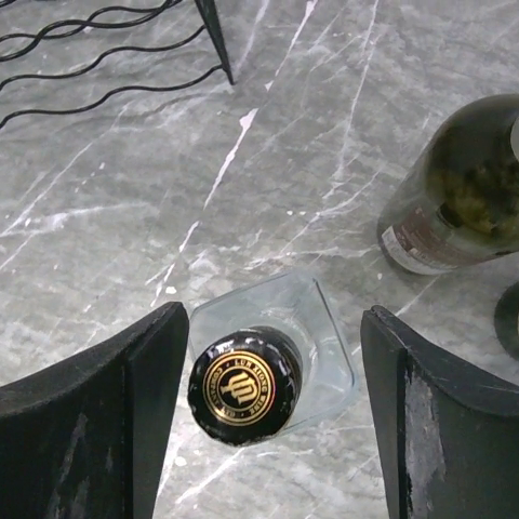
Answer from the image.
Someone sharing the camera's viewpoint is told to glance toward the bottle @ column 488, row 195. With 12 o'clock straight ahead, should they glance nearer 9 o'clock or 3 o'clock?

3 o'clock.

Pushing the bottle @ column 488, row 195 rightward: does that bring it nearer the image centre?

No.

